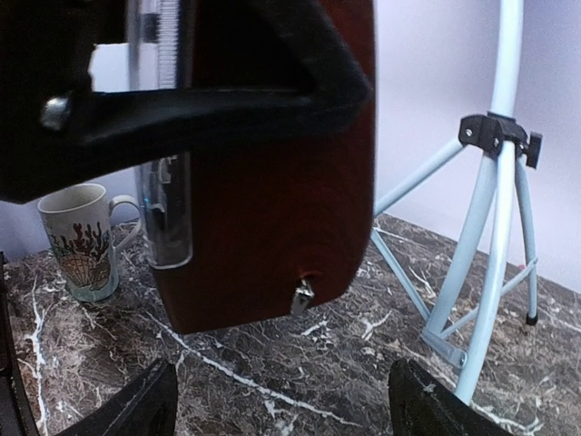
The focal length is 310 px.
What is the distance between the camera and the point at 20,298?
0.33 m

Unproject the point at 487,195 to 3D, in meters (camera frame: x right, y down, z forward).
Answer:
(0.168, -0.019, 0.215)

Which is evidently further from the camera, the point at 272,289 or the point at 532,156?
the point at 532,156

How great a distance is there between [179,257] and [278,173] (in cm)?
4.4

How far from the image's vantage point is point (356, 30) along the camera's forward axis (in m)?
0.06

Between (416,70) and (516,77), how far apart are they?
0.43 m

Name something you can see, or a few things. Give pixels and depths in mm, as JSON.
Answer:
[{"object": "mug", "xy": [81, 241], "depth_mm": 312}, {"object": "reddish-brown metronome", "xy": [271, 183], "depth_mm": 88}]

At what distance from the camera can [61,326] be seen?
304 millimetres

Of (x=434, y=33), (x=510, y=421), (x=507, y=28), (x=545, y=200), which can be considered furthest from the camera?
(x=434, y=33)

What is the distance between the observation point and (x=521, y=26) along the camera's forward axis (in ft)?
0.51

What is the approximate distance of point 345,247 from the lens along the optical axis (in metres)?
0.12

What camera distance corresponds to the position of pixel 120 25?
0.09 metres

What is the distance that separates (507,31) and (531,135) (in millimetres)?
81

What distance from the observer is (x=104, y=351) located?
0.29m

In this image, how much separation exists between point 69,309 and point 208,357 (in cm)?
20.6

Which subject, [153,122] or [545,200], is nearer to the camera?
[153,122]

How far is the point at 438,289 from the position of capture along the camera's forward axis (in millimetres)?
429

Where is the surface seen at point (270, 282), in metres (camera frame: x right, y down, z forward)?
(-0.004, 0.025, 0.124)
